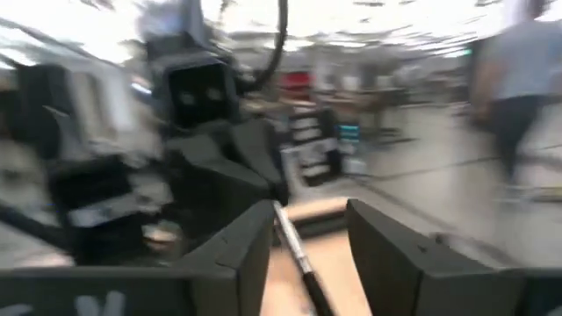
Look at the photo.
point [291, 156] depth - 0.20 metres
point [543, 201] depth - 2.49 metres
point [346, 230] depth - 0.61 metres
